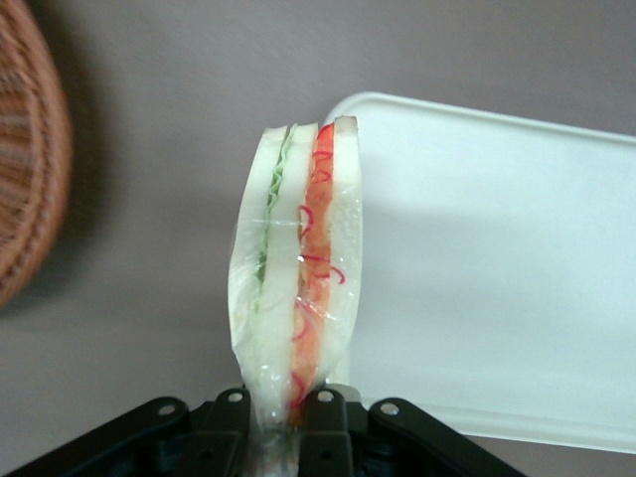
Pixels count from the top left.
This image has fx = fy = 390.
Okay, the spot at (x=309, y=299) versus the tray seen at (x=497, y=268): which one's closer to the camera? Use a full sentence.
In this photo, of the spot at (x=309, y=299) and the tray seen at (x=497, y=268), the one closer to the camera is the spot at (x=309, y=299).
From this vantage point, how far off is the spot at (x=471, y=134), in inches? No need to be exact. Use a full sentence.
In this image, the depth of the spot at (x=471, y=134) is roughly 11 inches.
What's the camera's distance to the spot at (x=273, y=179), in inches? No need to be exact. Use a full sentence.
The z-distance from the camera to the spot at (x=273, y=179) is 7 inches.
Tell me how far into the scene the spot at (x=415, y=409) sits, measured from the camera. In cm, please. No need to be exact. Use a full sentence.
Along the camera's viewing axis, the spot at (x=415, y=409) is 11 centimetres out.
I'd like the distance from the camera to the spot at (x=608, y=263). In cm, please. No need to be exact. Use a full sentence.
The distance between the lens and the spot at (x=608, y=263) is 31 centimetres.
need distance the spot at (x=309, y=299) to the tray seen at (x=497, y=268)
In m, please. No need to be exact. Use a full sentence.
The Euclidean distance from the spot at (x=309, y=299) to the tray seen at (x=497, y=268) measures 0.23 metres.
